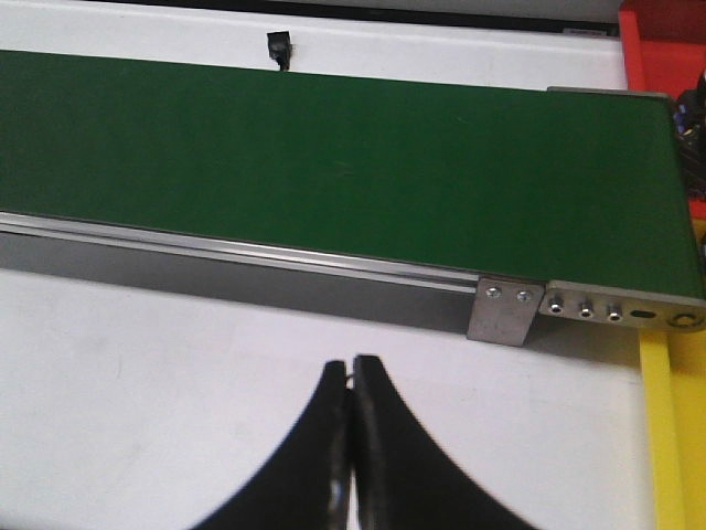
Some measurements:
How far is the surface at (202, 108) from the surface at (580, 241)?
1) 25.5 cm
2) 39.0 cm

1

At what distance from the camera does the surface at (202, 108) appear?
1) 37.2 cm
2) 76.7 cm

1

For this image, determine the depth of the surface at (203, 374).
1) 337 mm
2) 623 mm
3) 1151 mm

1

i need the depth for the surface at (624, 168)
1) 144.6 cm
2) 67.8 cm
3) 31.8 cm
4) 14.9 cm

3

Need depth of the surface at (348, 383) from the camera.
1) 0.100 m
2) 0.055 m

1

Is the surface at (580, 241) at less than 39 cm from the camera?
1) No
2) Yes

2

